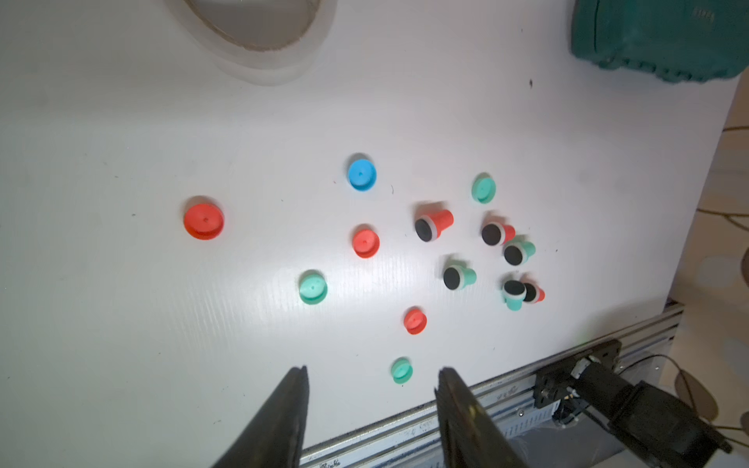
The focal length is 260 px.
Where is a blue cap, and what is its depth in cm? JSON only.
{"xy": [362, 172], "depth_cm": 23.5}
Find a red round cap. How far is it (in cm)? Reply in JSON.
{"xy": [204, 217], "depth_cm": 20.0}
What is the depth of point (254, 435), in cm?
6.4
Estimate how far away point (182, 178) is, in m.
0.191
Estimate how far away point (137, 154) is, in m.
0.179
